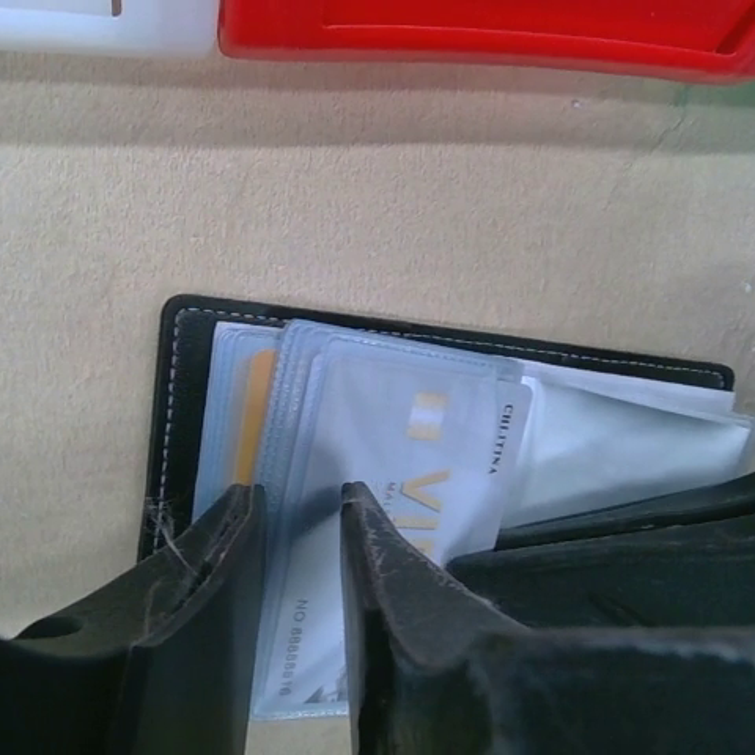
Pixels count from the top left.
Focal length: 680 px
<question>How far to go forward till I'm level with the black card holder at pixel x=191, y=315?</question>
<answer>About 0.029 meters along the axis.</answer>
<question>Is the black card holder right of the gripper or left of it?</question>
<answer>Should be left.</answer>
